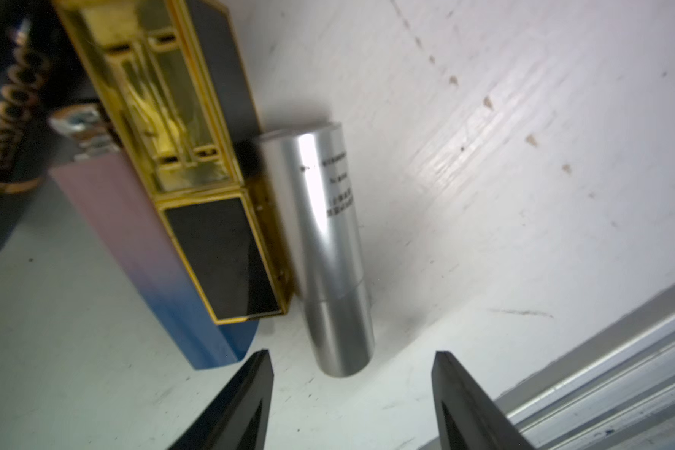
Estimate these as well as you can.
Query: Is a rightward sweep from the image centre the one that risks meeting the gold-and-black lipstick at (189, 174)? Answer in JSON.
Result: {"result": "no"}
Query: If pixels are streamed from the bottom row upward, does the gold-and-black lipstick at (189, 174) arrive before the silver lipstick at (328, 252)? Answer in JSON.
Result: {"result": "no"}
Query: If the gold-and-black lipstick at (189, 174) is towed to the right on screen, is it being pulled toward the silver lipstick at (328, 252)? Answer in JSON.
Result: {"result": "yes"}
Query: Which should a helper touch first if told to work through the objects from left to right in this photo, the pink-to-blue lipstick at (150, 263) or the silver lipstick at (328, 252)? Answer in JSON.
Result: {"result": "the pink-to-blue lipstick"}
